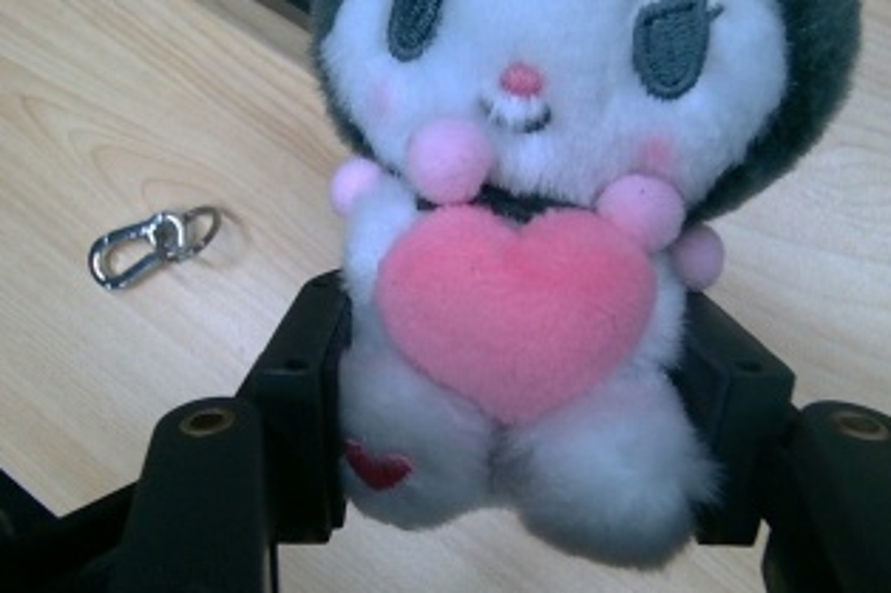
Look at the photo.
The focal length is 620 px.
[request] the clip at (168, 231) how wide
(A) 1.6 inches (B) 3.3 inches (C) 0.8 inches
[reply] (C) 0.8 inches
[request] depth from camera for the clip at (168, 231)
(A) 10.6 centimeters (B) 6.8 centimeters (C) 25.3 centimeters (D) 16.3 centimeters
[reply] (C) 25.3 centimeters
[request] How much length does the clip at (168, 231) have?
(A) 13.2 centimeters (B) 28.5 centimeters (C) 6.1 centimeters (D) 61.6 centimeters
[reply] (C) 6.1 centimeters
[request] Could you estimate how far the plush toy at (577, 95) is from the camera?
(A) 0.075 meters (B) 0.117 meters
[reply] (A) 0.075 meters
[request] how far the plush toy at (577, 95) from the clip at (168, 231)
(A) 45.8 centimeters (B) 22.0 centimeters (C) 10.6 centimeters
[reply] (B) 22.0 centimeters
